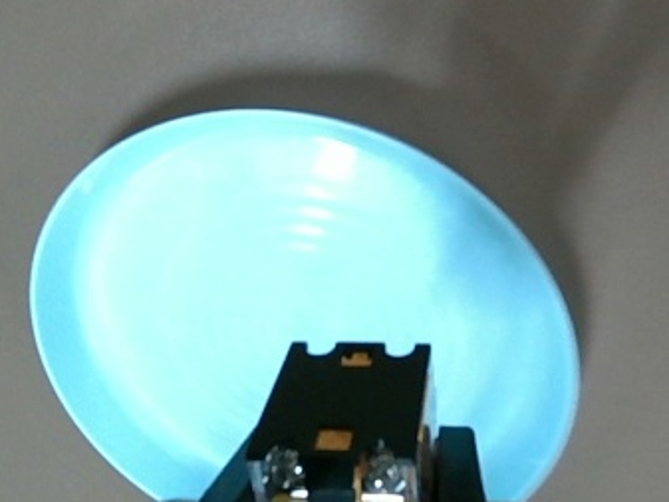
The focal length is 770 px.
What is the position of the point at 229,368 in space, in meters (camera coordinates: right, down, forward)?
(-0.037, 0.041, 0.282)

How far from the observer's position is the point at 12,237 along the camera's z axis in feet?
0.92

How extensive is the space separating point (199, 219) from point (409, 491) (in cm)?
14.8

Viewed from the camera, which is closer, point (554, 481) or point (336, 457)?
point (336, 457)

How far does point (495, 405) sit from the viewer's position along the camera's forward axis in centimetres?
26.4

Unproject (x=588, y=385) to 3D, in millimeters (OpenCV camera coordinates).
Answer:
(87, 46, 259)

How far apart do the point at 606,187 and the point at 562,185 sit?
0.01m

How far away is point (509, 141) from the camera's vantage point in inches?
8.67

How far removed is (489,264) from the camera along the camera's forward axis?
0.23m

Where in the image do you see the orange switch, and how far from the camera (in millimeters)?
(342, 457), 125 millimeters

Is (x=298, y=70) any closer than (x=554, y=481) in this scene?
Yes

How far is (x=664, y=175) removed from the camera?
21.5cm

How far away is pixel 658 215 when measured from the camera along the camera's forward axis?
22.1 centimetres

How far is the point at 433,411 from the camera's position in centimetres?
15.2

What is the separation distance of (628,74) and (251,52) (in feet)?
0.35

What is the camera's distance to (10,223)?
0.911ft

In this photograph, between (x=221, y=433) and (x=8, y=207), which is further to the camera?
(x=221, y=433)

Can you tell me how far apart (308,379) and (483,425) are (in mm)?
141
